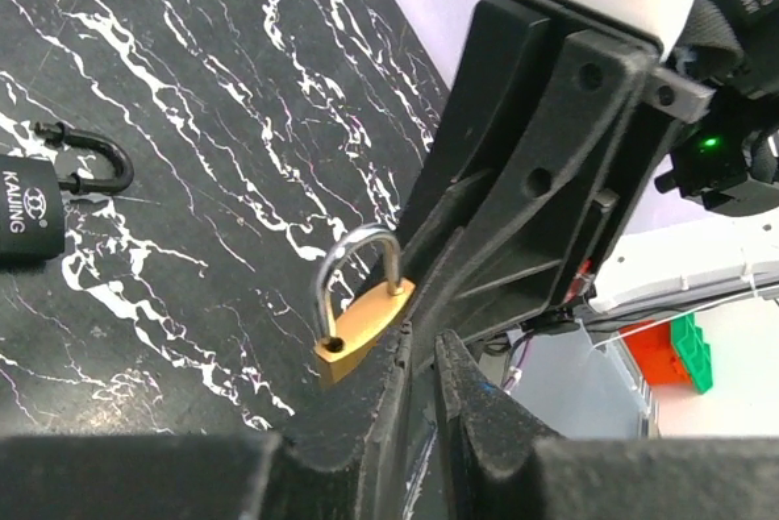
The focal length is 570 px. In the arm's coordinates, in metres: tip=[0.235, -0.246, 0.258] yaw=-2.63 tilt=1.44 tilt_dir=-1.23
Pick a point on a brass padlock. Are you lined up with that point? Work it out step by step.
Brass padlock: pixel (348, 333)
Going straight down, the gripper lands at: (36, 440)
Error right in the image ≈ -0.003 m
Error up in the image ≈ 0.004 m
Image right, in the arm's axes = (cos(yaw), sin(yaw)) = (cos(-2.63), sin(-2.63)) = (-0.872, -0.490)
Image up, in the arm's axes = (-sin(yaw), cos(yaw)) = (0.490, -0.872)
Move = error right * image right + error up * image up = -0.003 * (-0.872, -0.490) + 0.004 * (0.490, -0.872) = (0.005, -0.002) m
New position = tip + move = (0.235, -0.246) + (0.005, -0.002) = (0.240, -0.248) m
Length of the move = sqrt(0.005^2 + (-0.002)^2) = 0.005 m
Lined up (within 0.02 m)? 0.005 < 0.02, so yes
